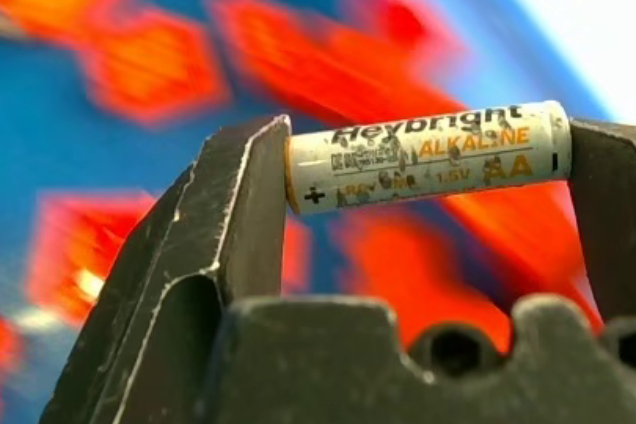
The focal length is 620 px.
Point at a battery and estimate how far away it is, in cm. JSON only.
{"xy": [426, 157], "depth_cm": 10.4}
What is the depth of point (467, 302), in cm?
18.1
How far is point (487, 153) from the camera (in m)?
0.102
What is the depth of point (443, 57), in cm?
21.6
